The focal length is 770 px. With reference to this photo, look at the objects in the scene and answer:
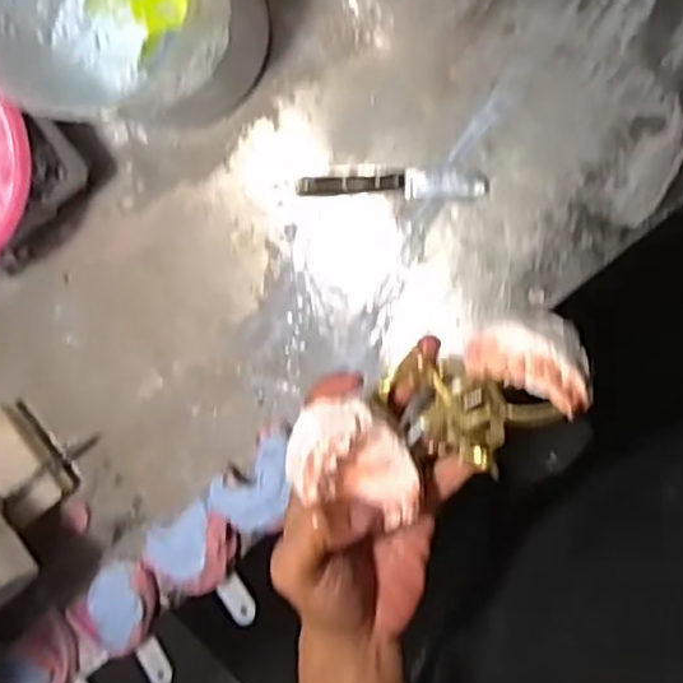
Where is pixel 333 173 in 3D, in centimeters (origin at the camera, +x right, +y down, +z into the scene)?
(-0.6, -12.7, 57.3)

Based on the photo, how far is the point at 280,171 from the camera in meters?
0.578

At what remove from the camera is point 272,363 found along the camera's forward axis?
23.90 inches

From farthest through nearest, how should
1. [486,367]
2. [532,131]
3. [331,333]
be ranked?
[331,333]
[532,131]
[486,367]

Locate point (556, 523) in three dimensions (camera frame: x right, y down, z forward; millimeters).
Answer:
(146, 121, 525)

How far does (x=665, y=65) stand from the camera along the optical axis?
0.506 meters

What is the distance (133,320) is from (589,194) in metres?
0.366

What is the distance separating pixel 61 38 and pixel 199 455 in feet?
1.067

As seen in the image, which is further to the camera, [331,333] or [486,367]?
[331,333]

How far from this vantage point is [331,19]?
54.9cm

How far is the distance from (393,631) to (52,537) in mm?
338

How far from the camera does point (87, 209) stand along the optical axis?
61.8 centimetres

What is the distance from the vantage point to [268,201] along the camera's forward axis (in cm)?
58.3

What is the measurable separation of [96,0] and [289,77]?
14.2 centimetres

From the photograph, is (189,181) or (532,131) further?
(189,181)

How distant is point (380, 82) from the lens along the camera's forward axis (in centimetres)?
55.7

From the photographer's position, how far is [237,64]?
0.563 meters

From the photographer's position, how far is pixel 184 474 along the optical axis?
623mm

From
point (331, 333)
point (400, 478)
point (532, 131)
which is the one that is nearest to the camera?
point (400, 478)

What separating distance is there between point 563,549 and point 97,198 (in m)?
0.430

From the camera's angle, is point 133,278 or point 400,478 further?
point 133,278

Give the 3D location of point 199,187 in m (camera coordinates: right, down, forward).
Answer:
(-0.109, -0.119, 0.592)

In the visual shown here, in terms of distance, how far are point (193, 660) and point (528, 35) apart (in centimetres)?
159.4
